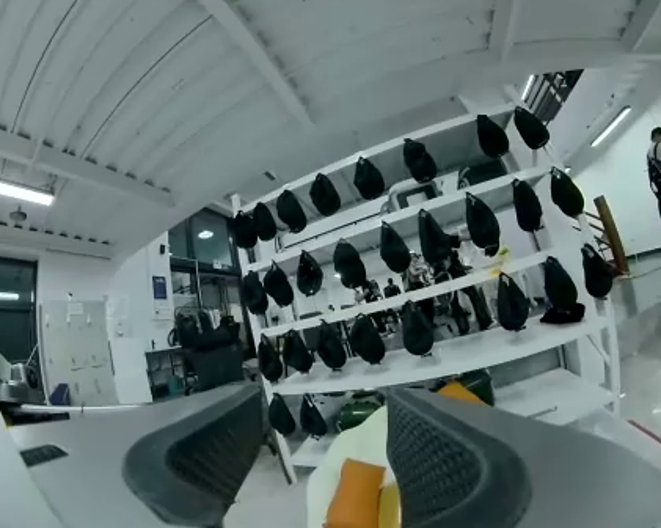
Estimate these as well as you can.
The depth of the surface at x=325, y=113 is 2.11 metres.
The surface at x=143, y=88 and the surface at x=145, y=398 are 4.08 metres apart.
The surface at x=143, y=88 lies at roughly 1.28 metres from the camera.
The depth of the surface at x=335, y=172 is 1.37 metres.
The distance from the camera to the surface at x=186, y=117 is 1.70 metres.
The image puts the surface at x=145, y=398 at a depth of 2.80 metres.
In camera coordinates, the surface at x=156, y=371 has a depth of 3.30 metres.
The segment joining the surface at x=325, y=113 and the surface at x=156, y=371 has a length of 4.64 metres.
